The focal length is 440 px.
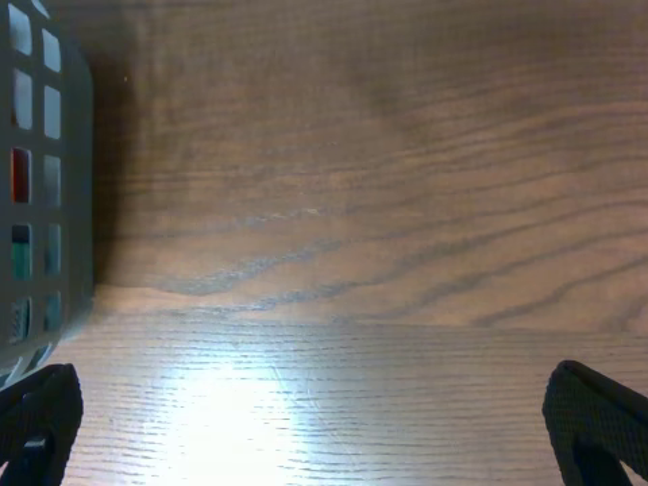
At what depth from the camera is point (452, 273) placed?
0.25 m

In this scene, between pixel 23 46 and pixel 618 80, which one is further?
pixel 618 80

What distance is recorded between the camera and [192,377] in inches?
10.68

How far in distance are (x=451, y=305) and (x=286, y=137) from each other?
0.448 feet

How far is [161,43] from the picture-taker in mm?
270

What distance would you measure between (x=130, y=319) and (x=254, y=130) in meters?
0.14

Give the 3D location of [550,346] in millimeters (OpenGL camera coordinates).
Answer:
(124, -57, -242)

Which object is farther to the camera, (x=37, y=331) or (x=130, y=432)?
(x=130, y=432)

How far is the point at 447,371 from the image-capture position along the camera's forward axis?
0.25 m

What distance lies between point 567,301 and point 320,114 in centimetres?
17.4

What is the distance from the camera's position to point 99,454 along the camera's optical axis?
11.08 inches

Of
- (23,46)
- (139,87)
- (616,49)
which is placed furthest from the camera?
(139,87)

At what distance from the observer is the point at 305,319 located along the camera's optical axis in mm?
261

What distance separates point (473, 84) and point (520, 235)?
0.289ft

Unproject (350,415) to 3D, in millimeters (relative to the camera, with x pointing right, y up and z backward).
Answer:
(15, -101, -258)

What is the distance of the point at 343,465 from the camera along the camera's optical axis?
260 mm

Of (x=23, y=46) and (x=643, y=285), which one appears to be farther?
(x=643, y=285)

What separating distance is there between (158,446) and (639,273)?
29.9 centimetres

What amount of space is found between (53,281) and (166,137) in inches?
4.19

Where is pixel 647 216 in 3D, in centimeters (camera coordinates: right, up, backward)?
(17.2, 1.4, -23.4)

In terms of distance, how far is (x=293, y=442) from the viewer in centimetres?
26.3

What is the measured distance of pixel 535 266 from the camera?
24.3 centimetres

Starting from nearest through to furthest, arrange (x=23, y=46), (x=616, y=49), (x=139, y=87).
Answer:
(x=23, y=46)
(x=616, y=49)
(x=139, y=87)
